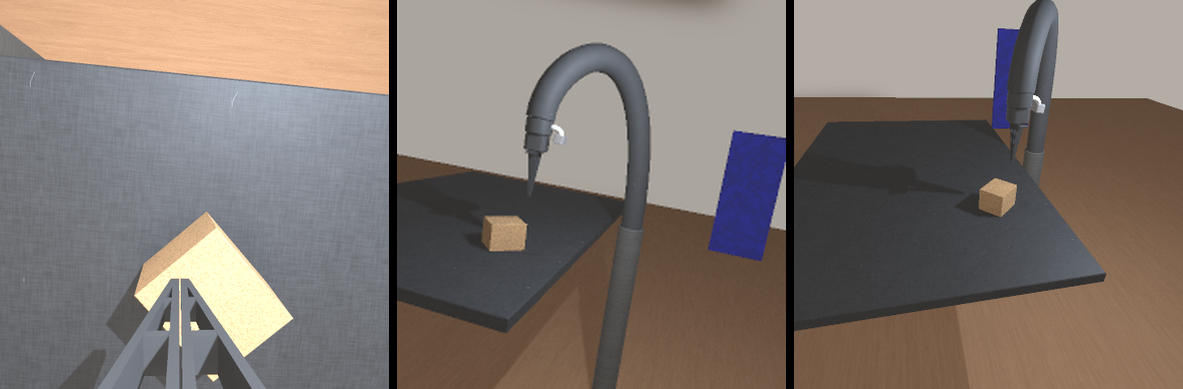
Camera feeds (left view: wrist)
range to the box near x=215, y=284 (inches)	9.0
pixel x=301, y=285 range from camera (inches)	12.1
sensor-to-pixel x=110, y=230 distance (inches)	11.4
point-to-point distance the box near x=215, y=284–pixel x=110, y=230 (inches)	4.7
